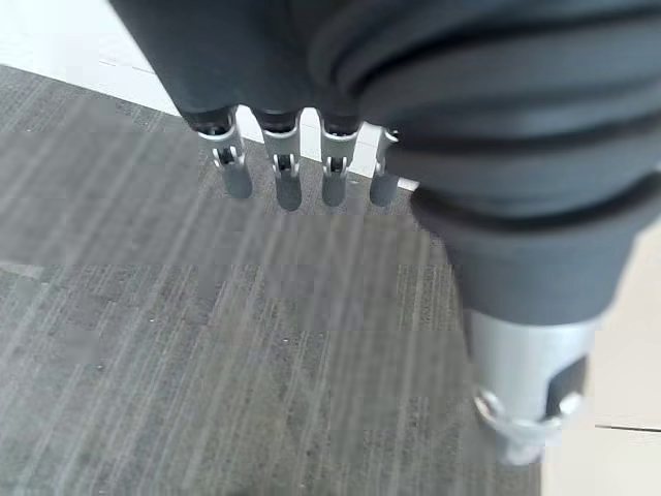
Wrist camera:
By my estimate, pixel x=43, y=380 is 48 centimeters from the camera.
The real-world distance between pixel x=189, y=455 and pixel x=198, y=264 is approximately 31 centimeters.
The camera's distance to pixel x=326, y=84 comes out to 7 centimeters.
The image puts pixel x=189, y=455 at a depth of 48 centimeters.
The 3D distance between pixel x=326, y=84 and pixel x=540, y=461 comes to 72 centimeters.
